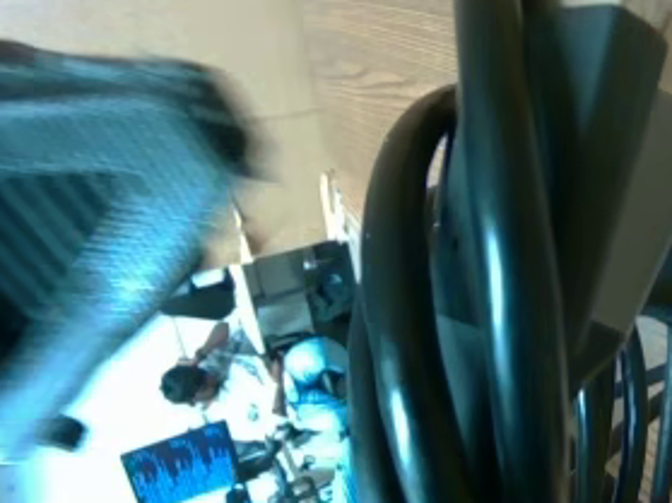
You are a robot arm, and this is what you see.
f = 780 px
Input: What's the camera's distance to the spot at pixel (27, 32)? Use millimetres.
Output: 788
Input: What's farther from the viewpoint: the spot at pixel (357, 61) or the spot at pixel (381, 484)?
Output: spot at pixel (357, 61)
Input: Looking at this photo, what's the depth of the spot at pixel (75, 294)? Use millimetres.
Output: 133
